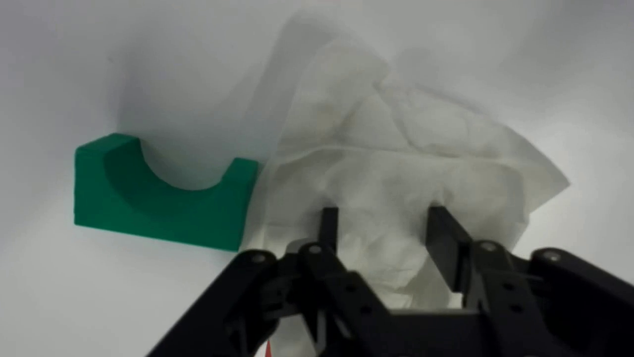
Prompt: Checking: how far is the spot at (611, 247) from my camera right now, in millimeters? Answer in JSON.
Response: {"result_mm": 179}

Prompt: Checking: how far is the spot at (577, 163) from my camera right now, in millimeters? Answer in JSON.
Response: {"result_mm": 164}

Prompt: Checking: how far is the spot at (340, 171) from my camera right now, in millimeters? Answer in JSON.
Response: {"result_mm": 156}

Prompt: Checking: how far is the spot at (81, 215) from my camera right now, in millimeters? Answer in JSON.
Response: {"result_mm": 132}

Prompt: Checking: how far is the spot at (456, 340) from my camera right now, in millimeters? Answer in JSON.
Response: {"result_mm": 86}

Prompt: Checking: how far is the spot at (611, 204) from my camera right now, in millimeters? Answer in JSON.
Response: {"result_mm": 171}

